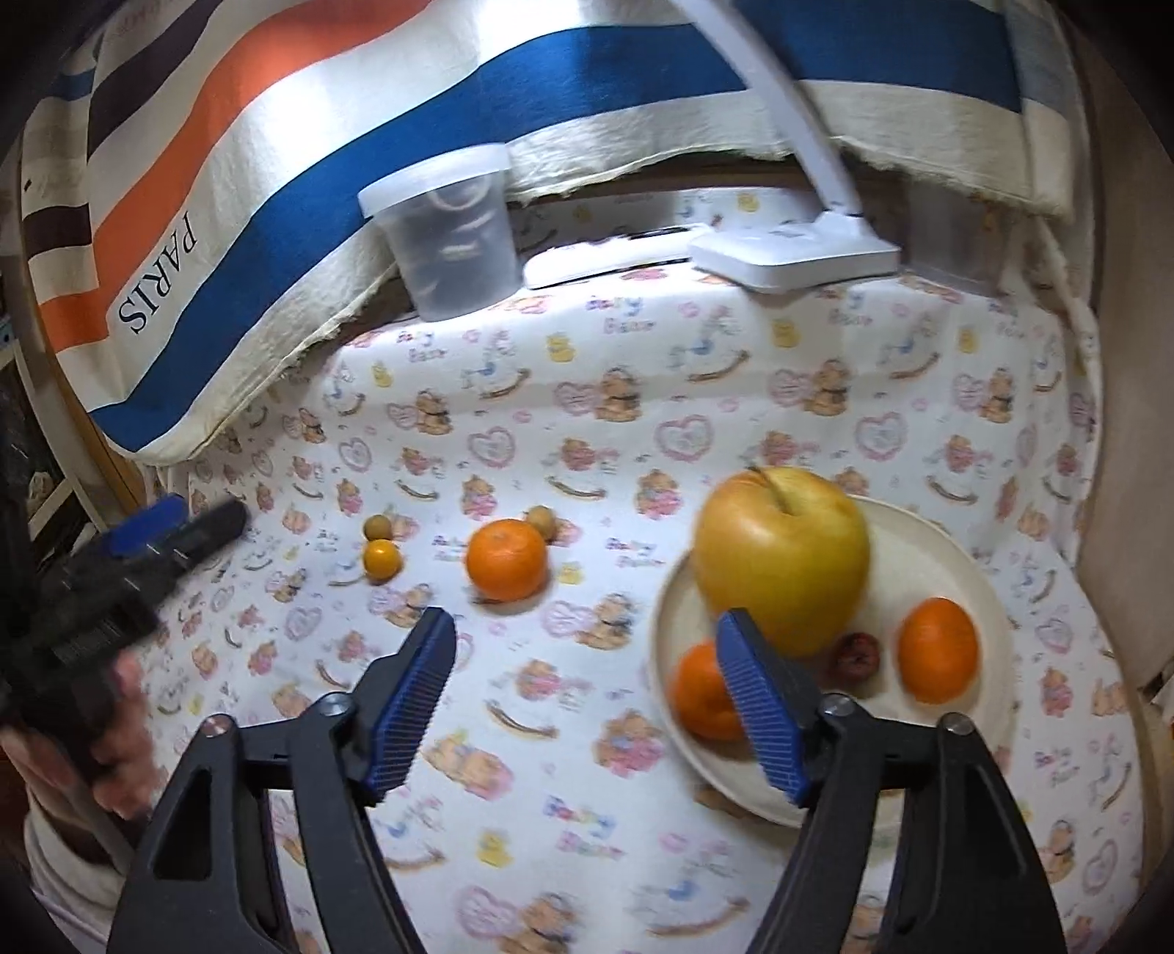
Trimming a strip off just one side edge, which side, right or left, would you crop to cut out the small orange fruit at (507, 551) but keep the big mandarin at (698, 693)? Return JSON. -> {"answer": "left"}
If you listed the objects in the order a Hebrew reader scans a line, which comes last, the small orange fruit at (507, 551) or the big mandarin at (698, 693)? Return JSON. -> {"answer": "the small orange fruit"}
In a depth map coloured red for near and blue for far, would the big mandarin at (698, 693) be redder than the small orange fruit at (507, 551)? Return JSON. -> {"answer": "yes"}
